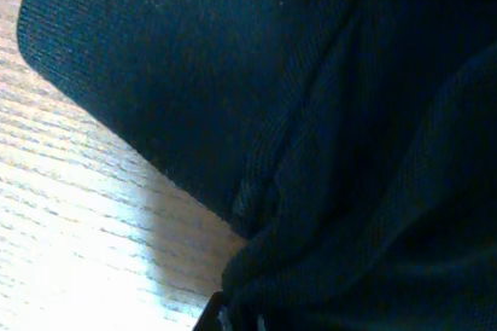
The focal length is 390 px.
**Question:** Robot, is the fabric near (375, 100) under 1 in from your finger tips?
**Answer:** nope

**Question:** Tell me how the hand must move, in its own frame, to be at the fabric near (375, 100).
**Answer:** right 1.2 in; up 1.9 in; forward 0.7 in

